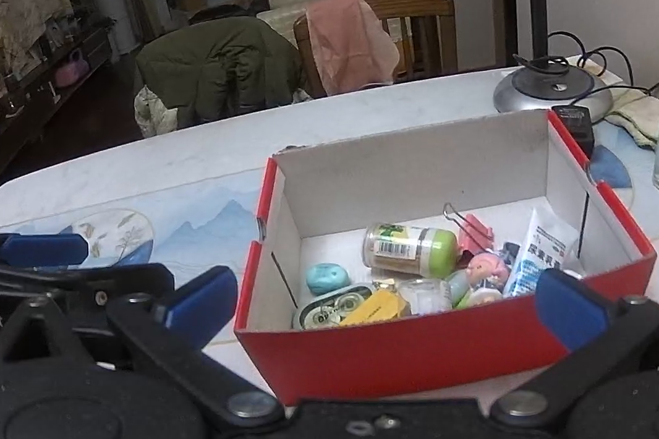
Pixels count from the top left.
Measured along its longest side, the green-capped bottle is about 8.6cm.
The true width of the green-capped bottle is 4.4cm.
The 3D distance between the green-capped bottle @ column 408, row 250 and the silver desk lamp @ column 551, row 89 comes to 36.0cm.
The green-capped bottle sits 39.7cm from the camera.
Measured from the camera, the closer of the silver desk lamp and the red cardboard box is the red cardboard box.
